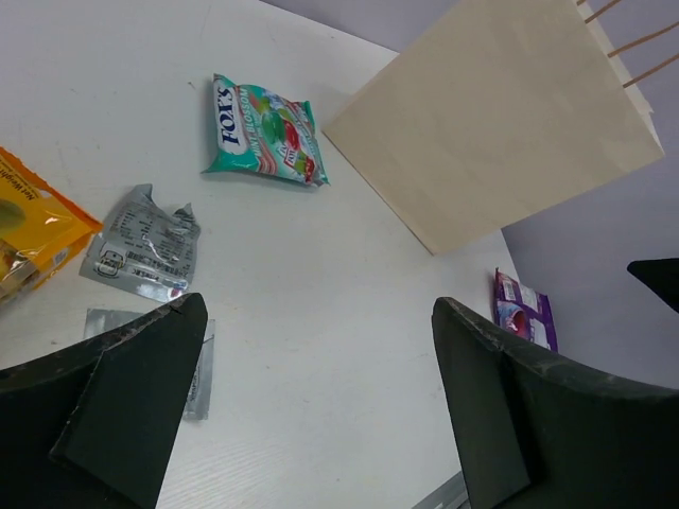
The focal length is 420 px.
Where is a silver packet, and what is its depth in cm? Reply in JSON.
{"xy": [140, 243], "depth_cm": 37.7}
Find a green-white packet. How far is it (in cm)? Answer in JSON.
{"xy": [265, 128], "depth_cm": 48.5}
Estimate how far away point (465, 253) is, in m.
0.717
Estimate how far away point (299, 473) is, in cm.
40.7
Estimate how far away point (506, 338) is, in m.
0.100
